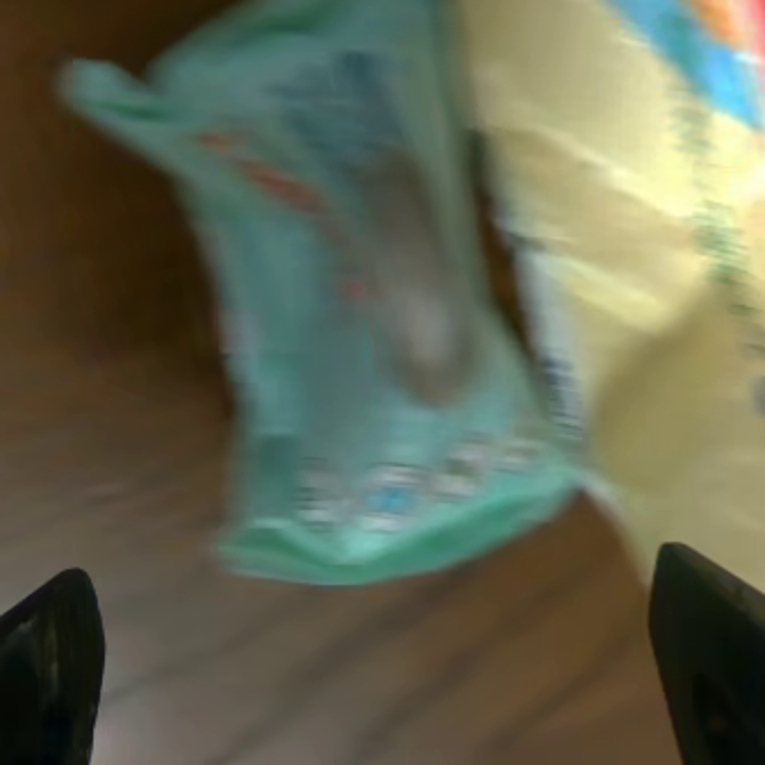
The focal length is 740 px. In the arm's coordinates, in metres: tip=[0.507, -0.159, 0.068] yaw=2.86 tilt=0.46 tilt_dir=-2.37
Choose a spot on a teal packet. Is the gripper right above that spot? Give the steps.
Teal packet: pixel (401, 456)
Spot straight below the gripper: (297, 526)
Error right in the image ≈ 0.019 m
Error up in the image ≈ 0.013 m
Image right, in the arm's axes = (cos(yaw), sin(yaw)) = (cos(2.86), sin(2.86)) = (-0.961, 0.278)
Image up, in the arm's axes = (-sin(yaw), cos(yaw)) = (-0.278, -0.961)
Move = error right × image right + error up × image up = 0.019 × (-0.961, 0.278) + 0.013 × (-0.278, -0.961) = (-0.022, -0.007) m
Goal = tip + move = (0.507, -0.159) + (-0.022, -0.007) = (0.485, -0.166) m
Distance to move = √((-0.022)² + (-0.007)²) = 0.023 m
Lined up (within 0.02 m)? 0.023 ≥ 0.02, so no
